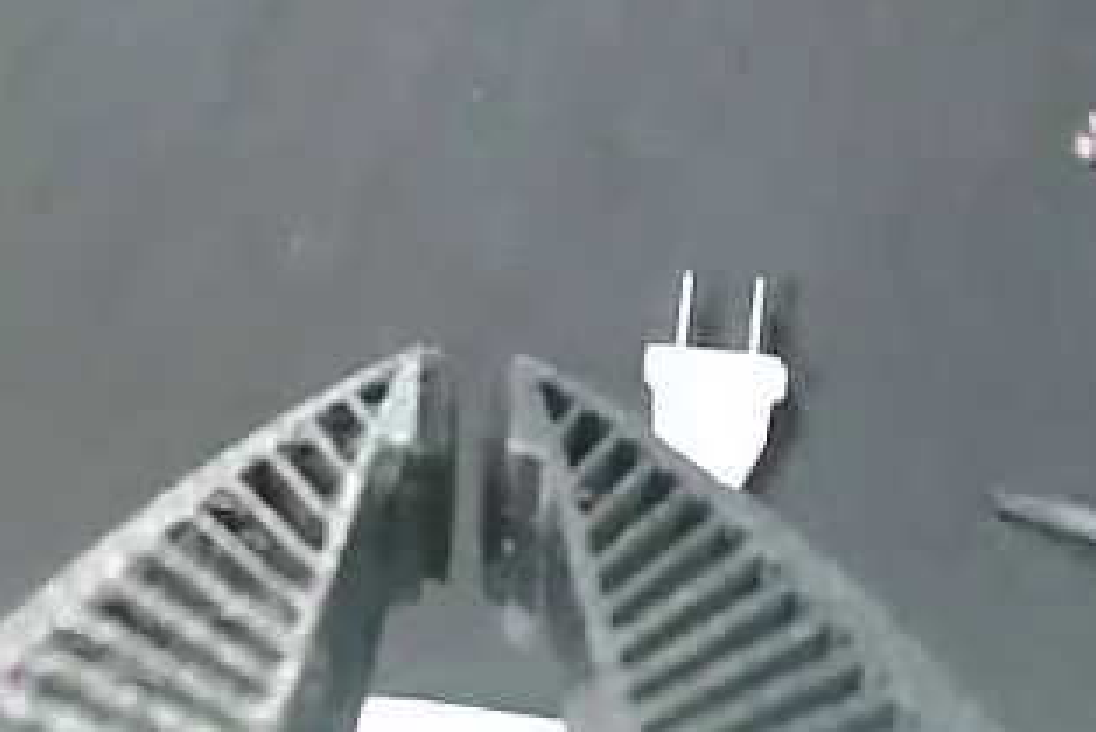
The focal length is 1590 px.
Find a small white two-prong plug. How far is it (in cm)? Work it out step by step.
Pixel: (716, 387)
Edge pixels: (650, 346), (781, 395)
Span in pixels = sqrt((781 - 650)^2 + (395 - 346)^2) = 140 px
True span: about 2.4 cm
Depth = focal length * true span / span in pixels = 1590 * 2.4 / 140 = 27.3 cm
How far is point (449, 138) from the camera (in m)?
0.30
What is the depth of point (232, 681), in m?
0.09
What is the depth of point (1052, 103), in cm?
27.7
